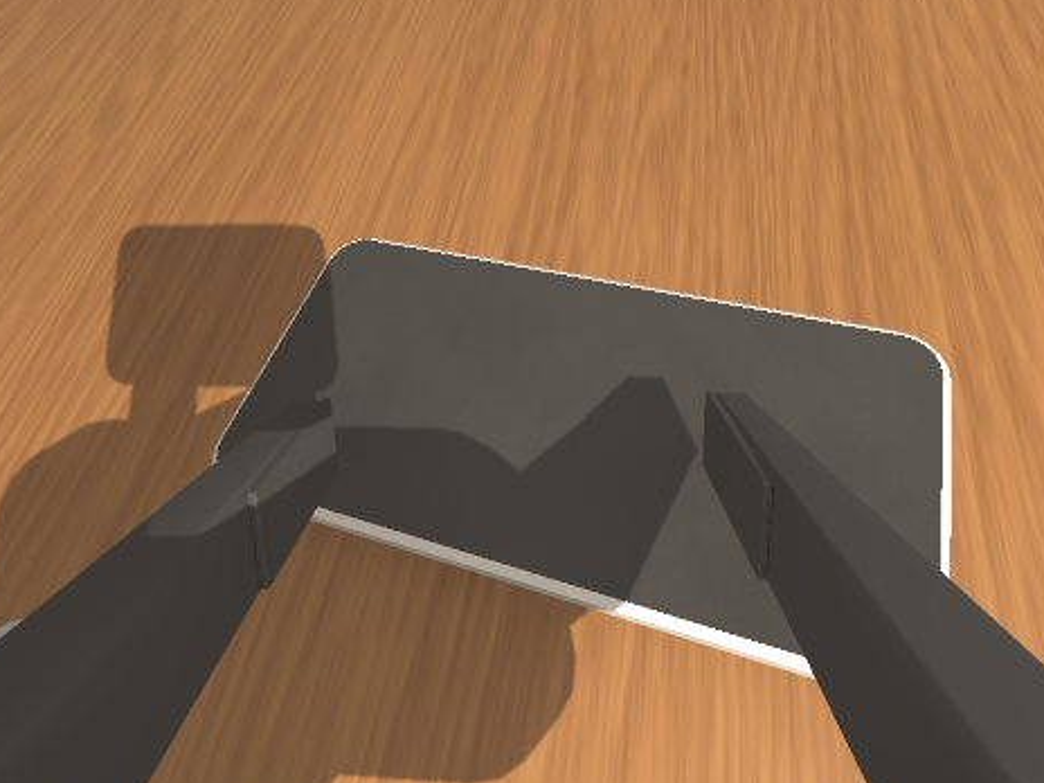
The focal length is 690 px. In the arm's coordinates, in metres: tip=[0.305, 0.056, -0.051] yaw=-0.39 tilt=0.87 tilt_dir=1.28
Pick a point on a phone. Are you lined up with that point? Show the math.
Phone: pixel (592, 428)
Where the gripper would land if lowered vertically: (534, 472)
Error right in the image ~ 0.013 m
Error up in the image ~ 0.010 m
Image right, in the arm's axes = (cos(yaw), sin(yaw)) = (cos(-0.39), sin(-0.39)) = (0.925, -0.380)
Image up, in the arm's axes = (-sin(yaw), cos(yaw)) = (0.380, 0.925)
Move = error right * image right + error up * image up = 0.013 * (0.925, -0.380) + 0.010 * (0.380, 0.925) = (0.016, 0.004) m
New position = tip + move = (0.305, 0.056) + (0.016, 0.004) = (0.321, 0.060) m
Distance to move = sqrt(0.016**2 + 0.004**2) = 0.016 m
Lined up (within 0.02 m)? 0.016 < 0.02, so yes
